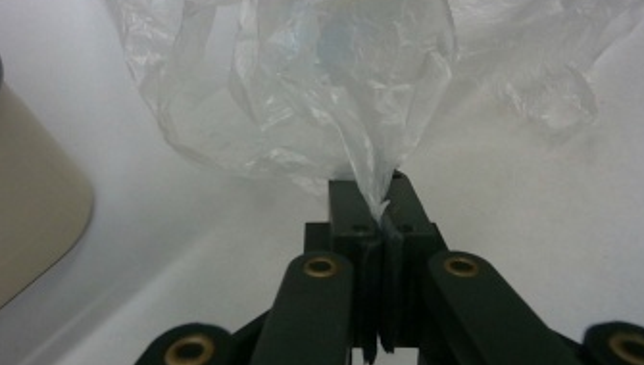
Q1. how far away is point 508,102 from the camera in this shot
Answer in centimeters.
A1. 21 cm

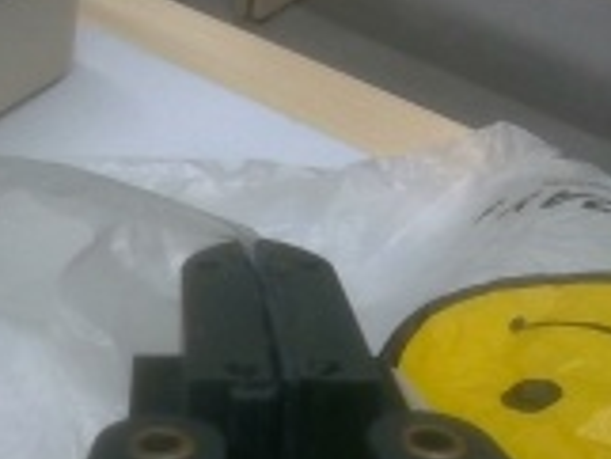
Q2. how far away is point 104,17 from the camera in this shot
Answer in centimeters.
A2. 52 cm

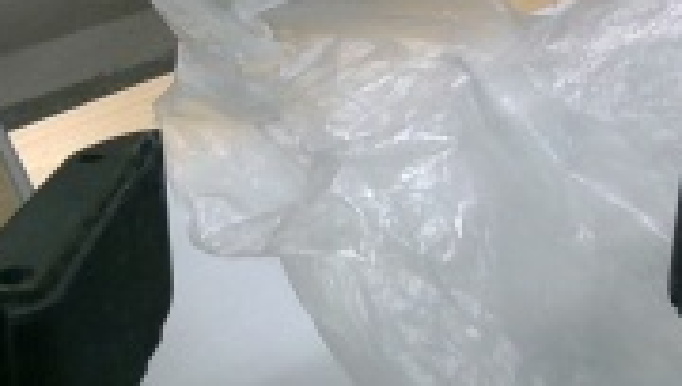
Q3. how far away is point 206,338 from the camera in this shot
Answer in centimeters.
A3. 32 cm

